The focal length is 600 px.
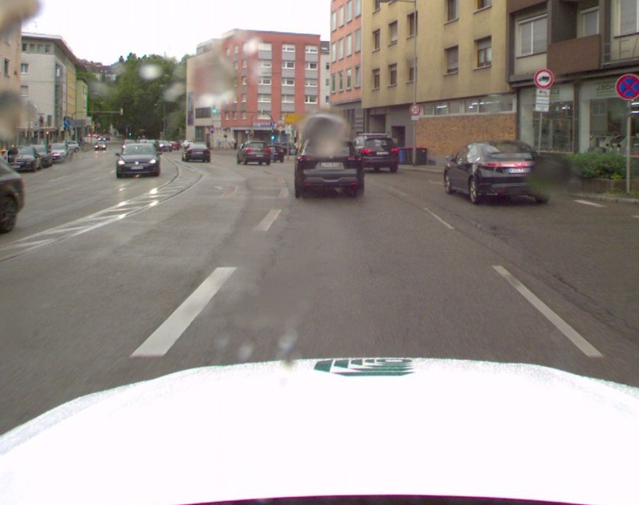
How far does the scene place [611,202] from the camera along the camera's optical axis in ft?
39.7

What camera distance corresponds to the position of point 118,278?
707 cm

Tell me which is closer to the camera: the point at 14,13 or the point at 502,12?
the point at 502,12

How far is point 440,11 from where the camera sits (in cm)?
3032

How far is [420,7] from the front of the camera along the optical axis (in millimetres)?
32805

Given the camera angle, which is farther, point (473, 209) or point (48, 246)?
point (473, 209)

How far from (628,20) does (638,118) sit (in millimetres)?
12974

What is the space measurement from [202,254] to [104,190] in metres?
12.1

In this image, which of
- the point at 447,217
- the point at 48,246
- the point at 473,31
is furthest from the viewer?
the point at 473,31

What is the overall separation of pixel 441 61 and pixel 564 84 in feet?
33.3

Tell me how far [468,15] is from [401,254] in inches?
921

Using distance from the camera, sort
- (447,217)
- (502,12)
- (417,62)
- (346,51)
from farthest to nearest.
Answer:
(346,51)
(417,62)
(502,12)
(447,217)

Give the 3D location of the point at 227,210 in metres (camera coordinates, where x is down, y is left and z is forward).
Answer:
(-0.95, 1.96, 13.23)

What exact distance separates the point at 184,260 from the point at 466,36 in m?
24.3

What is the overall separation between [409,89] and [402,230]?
1075 inches

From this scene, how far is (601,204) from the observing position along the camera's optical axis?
498 inches

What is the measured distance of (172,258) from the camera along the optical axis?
26.3ft

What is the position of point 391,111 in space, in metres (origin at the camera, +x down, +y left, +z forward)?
(-9.48, -5.02, 39.65)

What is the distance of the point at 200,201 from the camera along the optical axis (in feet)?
49.4

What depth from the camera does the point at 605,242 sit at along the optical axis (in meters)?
8.24

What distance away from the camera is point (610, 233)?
29.2 feet

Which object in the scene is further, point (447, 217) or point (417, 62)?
point (417, 62)

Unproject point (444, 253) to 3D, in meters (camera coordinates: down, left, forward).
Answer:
(0.00, -1.67, 7.88)
